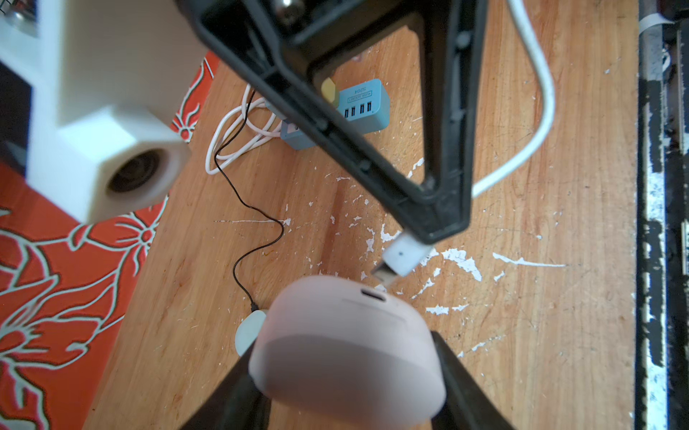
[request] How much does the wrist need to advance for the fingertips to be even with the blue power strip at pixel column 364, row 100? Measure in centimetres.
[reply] 25.5 centimetres
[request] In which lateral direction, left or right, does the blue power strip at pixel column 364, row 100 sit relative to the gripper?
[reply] right
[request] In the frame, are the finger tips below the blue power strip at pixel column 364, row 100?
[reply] yes
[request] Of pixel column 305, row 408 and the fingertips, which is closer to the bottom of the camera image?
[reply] pixel column 305, row 408
